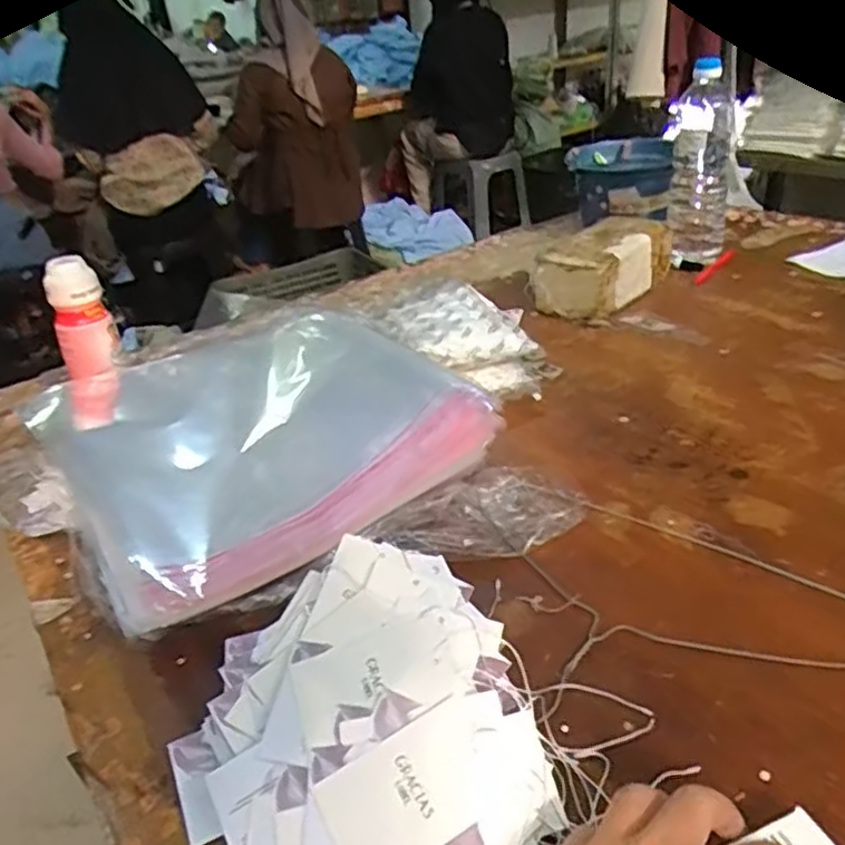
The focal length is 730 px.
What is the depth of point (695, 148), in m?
0.954
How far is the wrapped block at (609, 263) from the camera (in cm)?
97.8
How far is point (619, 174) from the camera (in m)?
1.136
